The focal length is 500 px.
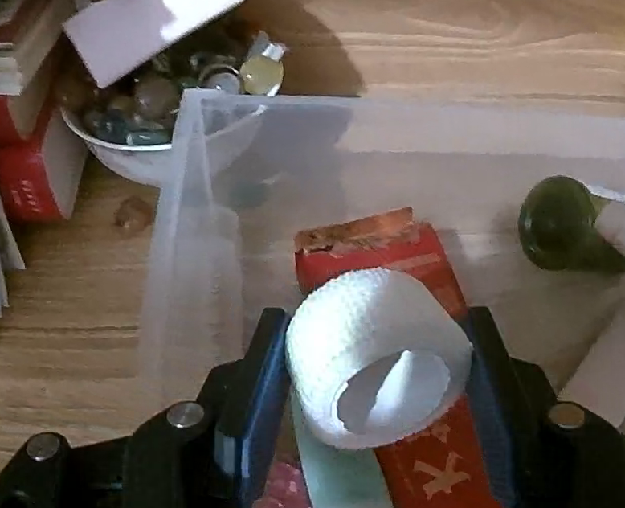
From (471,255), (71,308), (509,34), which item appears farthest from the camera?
(509,34)

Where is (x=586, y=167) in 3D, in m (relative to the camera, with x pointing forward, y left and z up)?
(0.205, -0.129, 0.039)

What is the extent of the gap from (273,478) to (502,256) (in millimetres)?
147

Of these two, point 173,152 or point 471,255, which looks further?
point 471,255

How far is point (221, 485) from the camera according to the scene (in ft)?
0.244

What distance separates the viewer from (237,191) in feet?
0.658

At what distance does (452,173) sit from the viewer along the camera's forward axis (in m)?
0.201

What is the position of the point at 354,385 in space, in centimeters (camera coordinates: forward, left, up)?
(11.1, -0.9, -3.0)

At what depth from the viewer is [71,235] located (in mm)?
222

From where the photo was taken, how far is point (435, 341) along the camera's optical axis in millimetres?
103

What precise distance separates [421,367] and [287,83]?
223 mm

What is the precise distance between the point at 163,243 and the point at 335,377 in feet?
0.187

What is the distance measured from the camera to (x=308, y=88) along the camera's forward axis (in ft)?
0.957

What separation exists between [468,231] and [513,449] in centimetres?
16.7

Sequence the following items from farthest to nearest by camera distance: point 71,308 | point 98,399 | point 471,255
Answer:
point 471,255
point 71,308
point 98,399

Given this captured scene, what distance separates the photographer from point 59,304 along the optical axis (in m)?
0.199

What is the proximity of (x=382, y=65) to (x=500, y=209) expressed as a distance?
0.125m

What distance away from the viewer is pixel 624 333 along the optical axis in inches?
7.19

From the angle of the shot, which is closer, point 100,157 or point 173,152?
point 173,152

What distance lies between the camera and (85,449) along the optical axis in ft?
0.263

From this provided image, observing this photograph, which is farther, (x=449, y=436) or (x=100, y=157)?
(x=100, y=157)

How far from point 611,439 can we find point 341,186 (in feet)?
0.501

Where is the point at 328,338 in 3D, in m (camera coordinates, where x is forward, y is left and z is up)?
(0.102, -0.003, -0.018)
